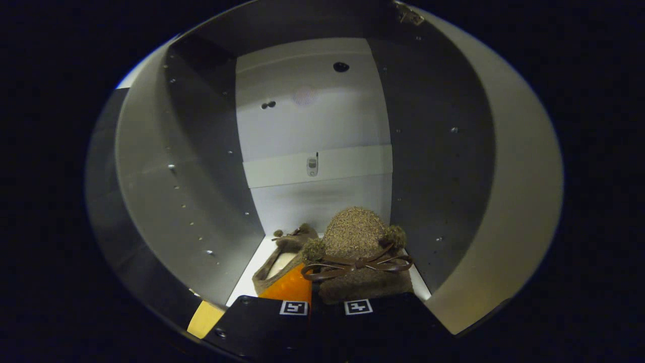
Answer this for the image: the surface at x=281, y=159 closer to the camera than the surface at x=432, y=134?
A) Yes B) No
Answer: B
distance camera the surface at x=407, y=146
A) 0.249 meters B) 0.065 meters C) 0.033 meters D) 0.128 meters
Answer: A
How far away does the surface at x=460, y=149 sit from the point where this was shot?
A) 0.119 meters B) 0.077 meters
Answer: A
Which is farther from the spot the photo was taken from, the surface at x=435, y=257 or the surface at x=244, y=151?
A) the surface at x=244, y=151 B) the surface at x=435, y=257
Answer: A
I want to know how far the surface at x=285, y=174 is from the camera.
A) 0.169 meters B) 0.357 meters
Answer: B
